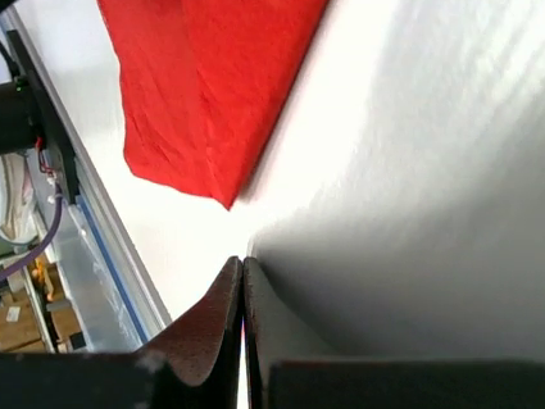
Question: So how far is the spot at column 82, row 71 from the spot at column 40, row 150? Use meters.
Answer: Roughly 0.191 m.

Question: closer one? the spot at column 512, row 59 / the spot at column 227, row 264
Answer: Looks like the spot at column 512, row 59.

Question: How far back from the lens is the spot at column 40, row 150? Use meters.
Answer: The depth is 0.442 m.

Question: Let me know how far beyond the spot at column 395, row 22 the spot at column 42, row 341 sits along the viewing direction. Use meters.
Answer: Around 4.037 m deeper.

Question: Which one is more in the foreground, the spot at column 82, row 71 or the spot at column 248, row 160?
Answer: The spot at column 248, row 160 is closer to the camera.

Question: What's the spatial distance between the spot at column 42, row 341 and the spot at column 248, row 160? Use meters.
Answer: 4.582 m

Question: Estimate the distance that separates the spot at column 512, row 59 and the spot at column 395, row 22. Use meters.
Answer: They're about 0.021 m apart.

